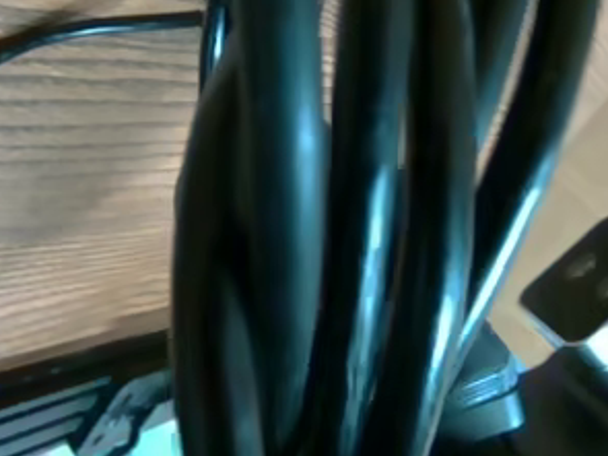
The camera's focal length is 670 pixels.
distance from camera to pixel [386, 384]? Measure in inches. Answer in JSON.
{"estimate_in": 3}
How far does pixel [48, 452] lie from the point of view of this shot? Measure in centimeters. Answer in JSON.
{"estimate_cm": 36}
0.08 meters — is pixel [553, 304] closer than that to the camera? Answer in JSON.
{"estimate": false}
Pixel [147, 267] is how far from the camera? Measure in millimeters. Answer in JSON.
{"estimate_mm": 337}
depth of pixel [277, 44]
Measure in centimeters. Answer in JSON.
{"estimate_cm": 6}
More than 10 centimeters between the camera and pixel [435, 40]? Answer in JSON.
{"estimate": false}
